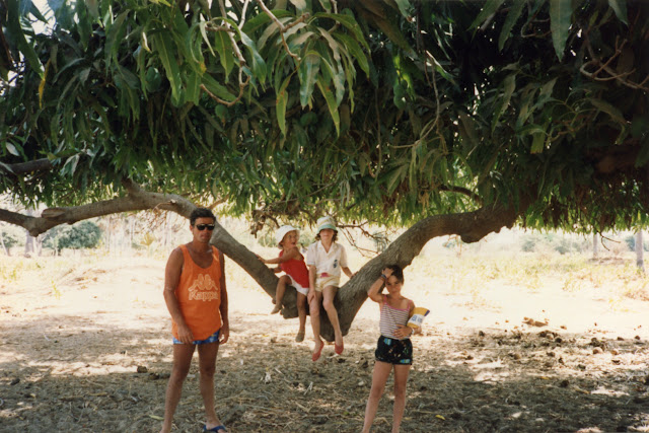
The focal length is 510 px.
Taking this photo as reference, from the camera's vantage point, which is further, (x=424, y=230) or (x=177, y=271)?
(x=424, y=230)

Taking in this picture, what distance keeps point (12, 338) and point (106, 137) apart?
4.81m

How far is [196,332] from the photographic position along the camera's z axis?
8.87 feet

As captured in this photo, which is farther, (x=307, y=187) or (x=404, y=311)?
(x=307, y=187)

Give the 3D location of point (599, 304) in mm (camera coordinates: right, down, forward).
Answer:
(5206, 1668, 9586)

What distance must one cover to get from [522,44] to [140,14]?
71.1 inches

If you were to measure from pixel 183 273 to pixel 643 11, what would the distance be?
7.52 feet

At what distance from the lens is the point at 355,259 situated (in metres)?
16.4

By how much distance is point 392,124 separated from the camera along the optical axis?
8.54 ft

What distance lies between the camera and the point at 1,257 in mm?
16203

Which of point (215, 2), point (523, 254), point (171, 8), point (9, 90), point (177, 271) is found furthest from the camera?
point (523, 254)

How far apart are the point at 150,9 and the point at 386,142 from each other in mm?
1763

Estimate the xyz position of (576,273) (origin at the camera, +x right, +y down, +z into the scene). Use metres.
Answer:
(6.83, 1.54, 13.74)

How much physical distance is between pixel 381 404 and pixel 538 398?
4.17 feet

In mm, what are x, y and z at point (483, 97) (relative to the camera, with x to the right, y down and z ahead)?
(783, -586, 2502)

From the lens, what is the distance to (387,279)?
115 inches

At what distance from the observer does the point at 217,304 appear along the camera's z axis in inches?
110

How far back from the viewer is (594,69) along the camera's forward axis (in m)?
1.91

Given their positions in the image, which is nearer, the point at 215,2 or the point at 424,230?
the point at 215,2

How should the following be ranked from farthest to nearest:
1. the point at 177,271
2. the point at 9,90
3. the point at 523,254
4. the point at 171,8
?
the point at 523,254
the point at 177,271
the point at 9,90
the point at 171,8

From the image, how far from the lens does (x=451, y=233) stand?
3.62 metres

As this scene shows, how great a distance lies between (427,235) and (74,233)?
892 inches

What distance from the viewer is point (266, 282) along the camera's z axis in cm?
346
